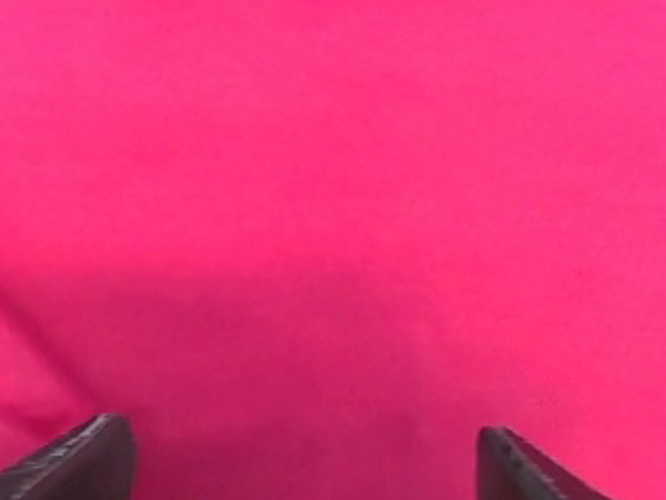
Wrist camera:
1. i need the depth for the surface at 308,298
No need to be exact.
About 18 centimetres from the camera.
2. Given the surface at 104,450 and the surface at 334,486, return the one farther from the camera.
The surface at 334,486, I'd say.
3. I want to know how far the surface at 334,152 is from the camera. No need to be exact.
Maybe 18 centimetres.
